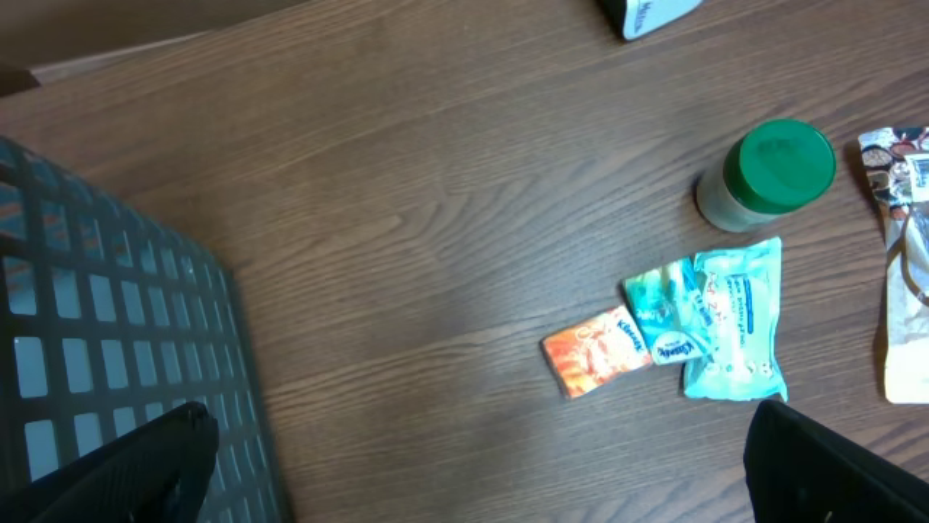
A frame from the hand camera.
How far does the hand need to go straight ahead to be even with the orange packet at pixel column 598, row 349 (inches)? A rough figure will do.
Roughly 9 in

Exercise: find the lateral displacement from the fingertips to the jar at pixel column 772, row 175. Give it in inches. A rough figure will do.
Right 9 in

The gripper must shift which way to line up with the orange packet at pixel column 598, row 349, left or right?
Right

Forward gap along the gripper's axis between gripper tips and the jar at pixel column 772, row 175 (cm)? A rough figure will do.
Roughly 25 cm

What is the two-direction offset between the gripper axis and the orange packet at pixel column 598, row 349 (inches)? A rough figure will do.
Right 4 in and down 6 in

